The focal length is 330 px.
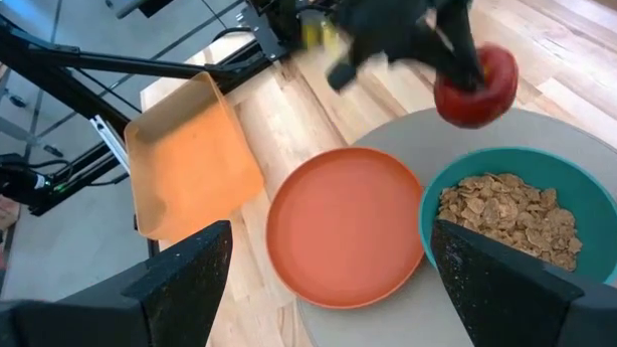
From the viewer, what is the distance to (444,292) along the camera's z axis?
0.334m

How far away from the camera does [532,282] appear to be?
6.6 centimetres

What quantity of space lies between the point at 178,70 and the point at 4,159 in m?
0.366

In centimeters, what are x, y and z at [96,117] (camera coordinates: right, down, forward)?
(-36.9, -9.8, 56.3)

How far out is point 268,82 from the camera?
1.970ft

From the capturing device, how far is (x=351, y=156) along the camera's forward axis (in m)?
0.428

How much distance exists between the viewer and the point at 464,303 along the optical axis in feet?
0.292

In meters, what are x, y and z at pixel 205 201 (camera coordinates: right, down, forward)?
(-0.141, 0.039, 0.446)

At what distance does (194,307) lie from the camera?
0.077 metres

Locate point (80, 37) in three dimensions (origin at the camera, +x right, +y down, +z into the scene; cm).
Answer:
(-224.1, -133.5, 317.8)

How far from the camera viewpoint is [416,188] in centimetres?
37.6

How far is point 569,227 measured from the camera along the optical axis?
29.9cm

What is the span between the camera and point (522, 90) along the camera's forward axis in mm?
412

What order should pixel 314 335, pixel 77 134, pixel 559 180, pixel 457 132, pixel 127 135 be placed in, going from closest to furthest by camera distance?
pixel 559 180 < pixel 314 335 < pixel 457 132 < pixel 127 135 < pixel 77 134

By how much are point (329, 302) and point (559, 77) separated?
387 mm

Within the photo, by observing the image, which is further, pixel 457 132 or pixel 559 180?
pixel 457 132

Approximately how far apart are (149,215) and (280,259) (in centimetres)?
22.2

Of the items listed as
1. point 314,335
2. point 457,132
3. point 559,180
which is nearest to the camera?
point 559,180

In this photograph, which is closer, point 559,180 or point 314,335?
point 559,180

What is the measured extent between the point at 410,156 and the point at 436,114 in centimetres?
7.2

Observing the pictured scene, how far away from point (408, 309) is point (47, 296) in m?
2.054

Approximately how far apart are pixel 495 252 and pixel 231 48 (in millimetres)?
710

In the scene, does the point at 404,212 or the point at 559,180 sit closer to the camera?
the point at 559,180
